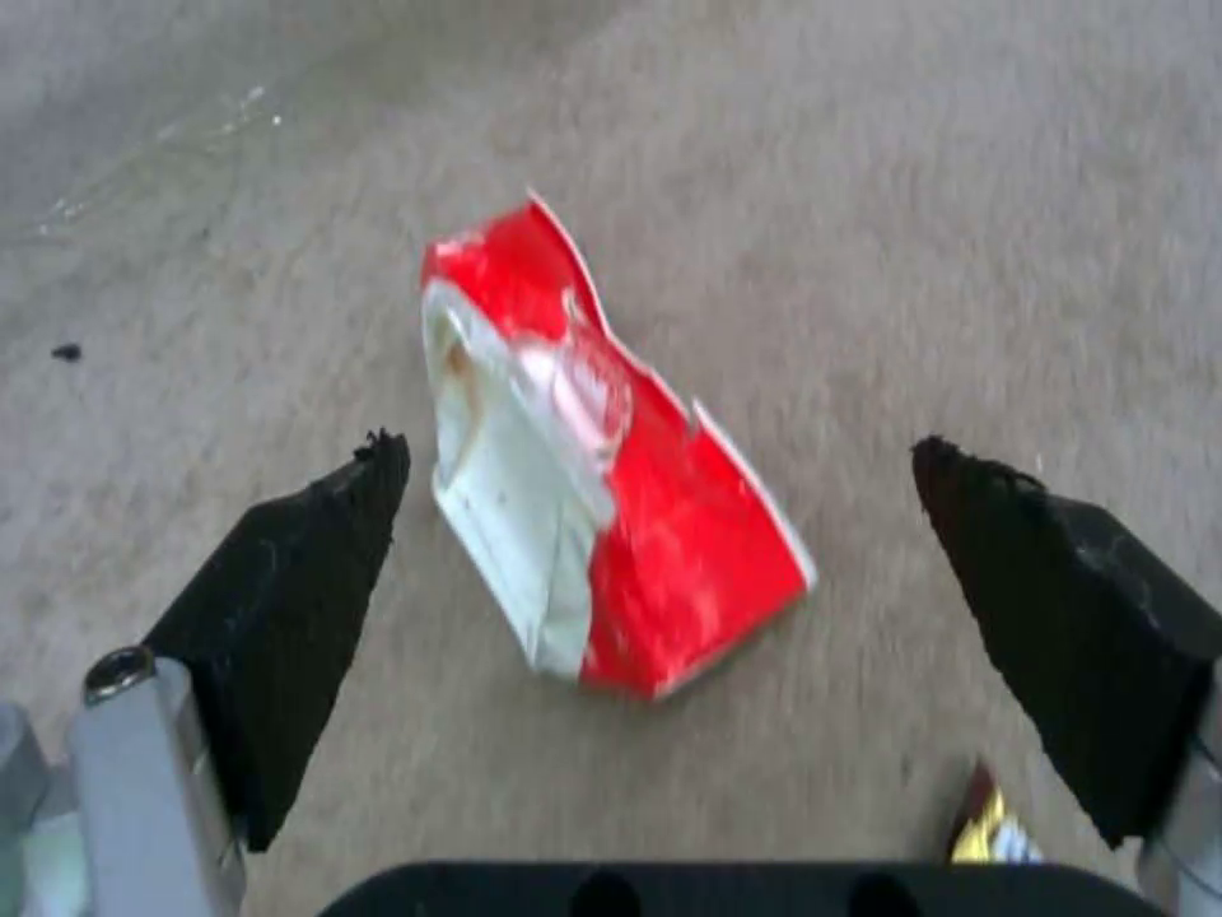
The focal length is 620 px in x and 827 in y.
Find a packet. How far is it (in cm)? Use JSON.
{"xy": [598, 473], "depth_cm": 18.2}
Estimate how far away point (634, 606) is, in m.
0.182
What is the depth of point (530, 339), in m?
0.201
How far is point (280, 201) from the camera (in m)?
0.281
